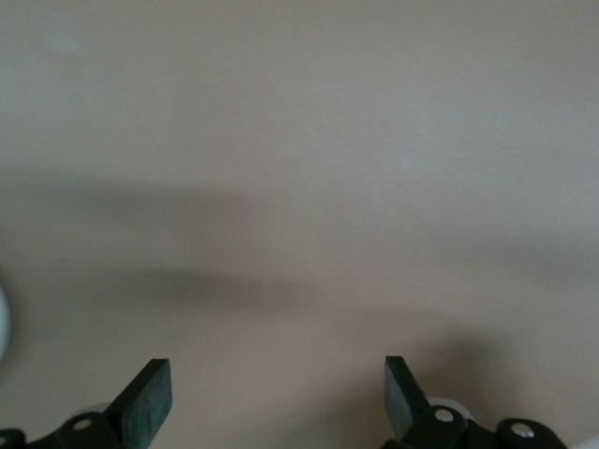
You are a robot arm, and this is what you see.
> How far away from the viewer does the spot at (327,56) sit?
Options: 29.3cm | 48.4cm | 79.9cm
29.3cm
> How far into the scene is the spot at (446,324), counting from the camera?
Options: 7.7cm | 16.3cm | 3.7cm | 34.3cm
34.3cm
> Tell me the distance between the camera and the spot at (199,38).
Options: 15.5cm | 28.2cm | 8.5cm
28.2cm
